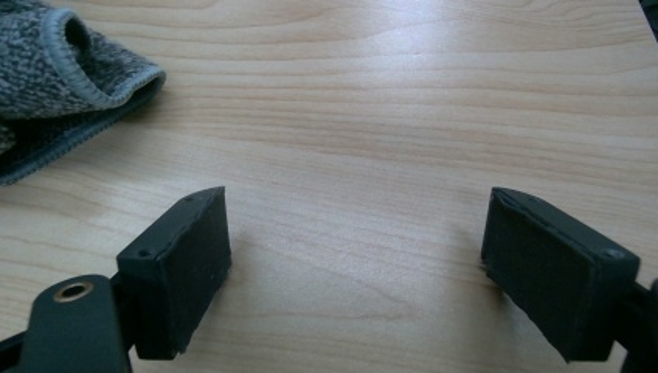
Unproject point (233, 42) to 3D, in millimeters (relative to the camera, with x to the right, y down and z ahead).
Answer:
(-43, -65, 152)

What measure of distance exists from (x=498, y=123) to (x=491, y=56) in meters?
0.038

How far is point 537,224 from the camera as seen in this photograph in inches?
2.73

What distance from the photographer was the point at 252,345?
0.091 meters

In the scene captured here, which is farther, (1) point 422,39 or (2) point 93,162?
(1) point 422,39

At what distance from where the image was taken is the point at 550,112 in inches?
5.19

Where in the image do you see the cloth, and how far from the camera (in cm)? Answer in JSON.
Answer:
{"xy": [55, 70], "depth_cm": 9.7}

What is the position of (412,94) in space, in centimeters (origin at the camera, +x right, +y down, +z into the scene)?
(3.4, -3.7, 13.7)

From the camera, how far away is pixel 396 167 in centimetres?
11.9

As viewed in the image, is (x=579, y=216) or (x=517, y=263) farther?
(x=579, y=216)

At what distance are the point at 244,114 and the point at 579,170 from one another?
12.5 centimetres

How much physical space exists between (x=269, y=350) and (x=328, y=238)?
0.036m

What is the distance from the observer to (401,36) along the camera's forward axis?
15.4 cm

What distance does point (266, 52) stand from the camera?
0.149 m

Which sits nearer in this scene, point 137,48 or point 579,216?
point 579,216

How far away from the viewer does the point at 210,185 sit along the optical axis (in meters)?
0.116

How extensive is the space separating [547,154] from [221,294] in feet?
0.398

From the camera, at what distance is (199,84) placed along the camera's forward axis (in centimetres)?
13.9
